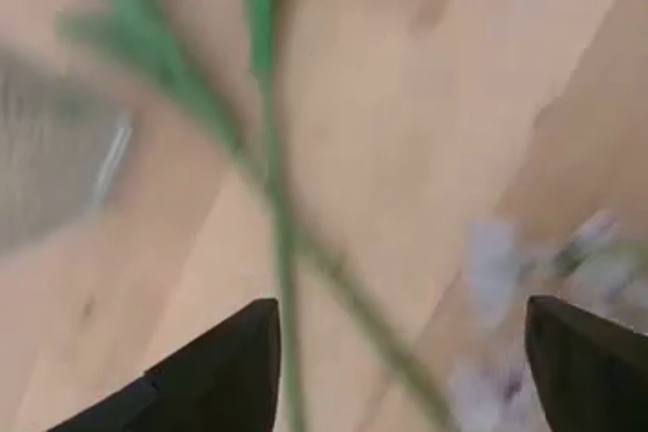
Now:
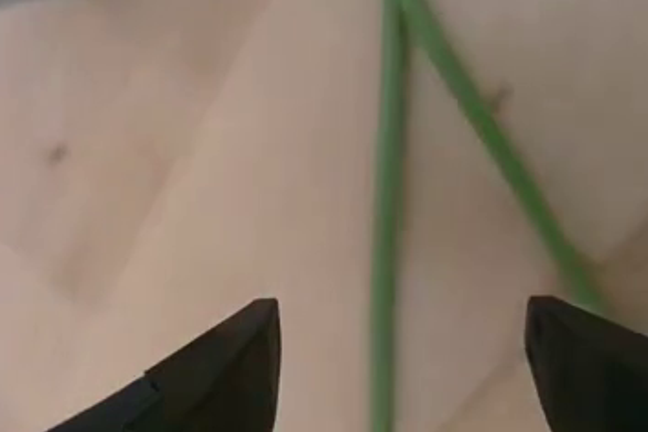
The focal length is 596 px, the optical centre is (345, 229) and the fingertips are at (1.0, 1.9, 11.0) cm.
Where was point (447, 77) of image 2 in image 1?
[313, 253]
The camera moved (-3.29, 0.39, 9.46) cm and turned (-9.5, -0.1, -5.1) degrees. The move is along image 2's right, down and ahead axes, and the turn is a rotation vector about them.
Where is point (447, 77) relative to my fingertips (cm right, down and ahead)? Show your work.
Match in image 1: (313, 253)
Lens distortion: small
Corrected for the turn = (313, 253) rotated by (9.5, 0.1, 5.1) degrees = (316, 151)
Disparity in x = 316 - 447 = -131 px
Pixels from centre = 316 - 345 = -29 px
Depth = (focal length · move right - pixels from centre · move ahead) / disparity = (596 · (-3.29) - (-29) · 9.46) / (-131) = (-1960.84 - (-274.34)) / (-131) = -1686.5 / (-131) = 12.9 cm
Right of the camera = (x - centre x) · depth / focal length = (447 - 345) · 12.9 / 596 = 2.2 cm
Down from the camera = (y - centre y) · depth / focal length = (77 - 229) · 12.9 / 596 = -3.3 cm
Offset = (right, down, depth) - fingertips = (2.2, -3.3, 12.9) - (1.0, 1.9, 11.0) = (1.2, -5.2, 1.9) cm
If I closed now, would that point be between the fingertips? no
